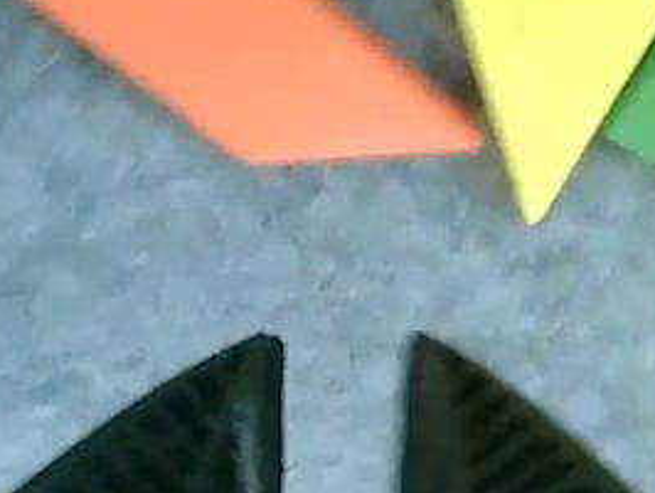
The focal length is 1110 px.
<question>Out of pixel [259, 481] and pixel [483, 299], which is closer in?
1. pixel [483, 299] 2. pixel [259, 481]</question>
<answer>2</answer>
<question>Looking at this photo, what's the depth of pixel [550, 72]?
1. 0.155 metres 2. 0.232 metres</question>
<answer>1</answer>
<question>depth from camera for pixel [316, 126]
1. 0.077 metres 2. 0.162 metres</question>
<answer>2</answer>
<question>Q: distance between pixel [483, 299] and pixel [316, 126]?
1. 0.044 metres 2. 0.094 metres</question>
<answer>1</answer>
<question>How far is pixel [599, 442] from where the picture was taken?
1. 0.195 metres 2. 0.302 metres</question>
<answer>1</answer>
